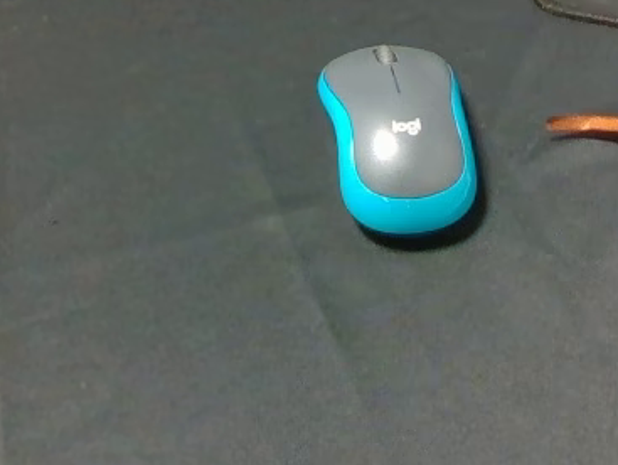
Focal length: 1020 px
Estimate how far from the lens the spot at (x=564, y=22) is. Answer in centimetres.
The camera is 47.7 centimetres from the spot at (x=564, y=22).
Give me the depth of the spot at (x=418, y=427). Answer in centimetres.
Somewhere near 36.8 centimetres.
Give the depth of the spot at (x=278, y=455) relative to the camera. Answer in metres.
The camera is 0.363 metres from the spot at (x=278, y=455).
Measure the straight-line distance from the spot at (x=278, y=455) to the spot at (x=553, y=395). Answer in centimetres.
My estimate is 10.3 centimetres.
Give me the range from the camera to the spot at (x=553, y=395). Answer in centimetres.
About 37.5 centimetres.
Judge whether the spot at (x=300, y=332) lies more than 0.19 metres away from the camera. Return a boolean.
true
